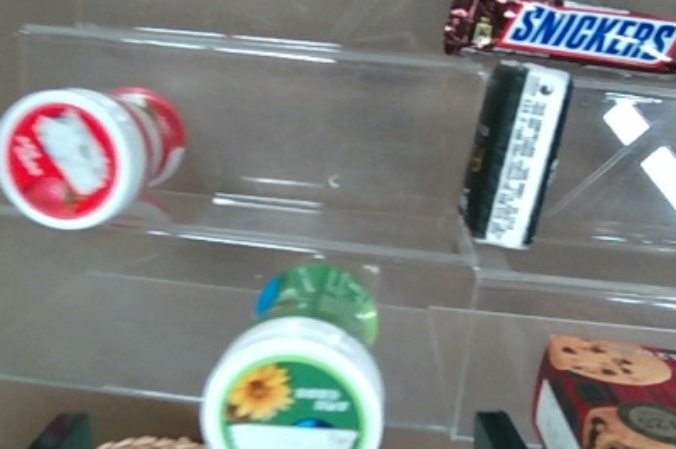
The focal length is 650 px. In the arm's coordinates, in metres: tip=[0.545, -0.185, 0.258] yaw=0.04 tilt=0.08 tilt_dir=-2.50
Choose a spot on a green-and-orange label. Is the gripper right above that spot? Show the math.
Green-and-orange label: pixel (294, 404)
Where the gripper would land: (304, 347)
Error right in the image ≈ -0.003 m
Error up in the image ≈ -0.016 m
Image right, in the arm's axes = (cos(yaw), sin(yaw)) = (cos(0.04), sin(0.04)) = (0.999, 0.040)
Image up, in the arm's axes = (-sin(yaw), cos(yaw)) = (-0.040, 0.999)
Move = error right × image right + error up × image up = -0.003 × (0.999, 0.040) + (-0.016) × (-0.040, 0.999) = (-0.002, -0.016) m
Goal = tip + move = (0.545, -0.185) + (-0.002, -0.016) = (0.543, -0.201) m
Length of the move = √((-0.002)² + (-0.016)²) = 0.016 m
Lined up (within 0.02 m)? 0.016 < 0.02, so yes
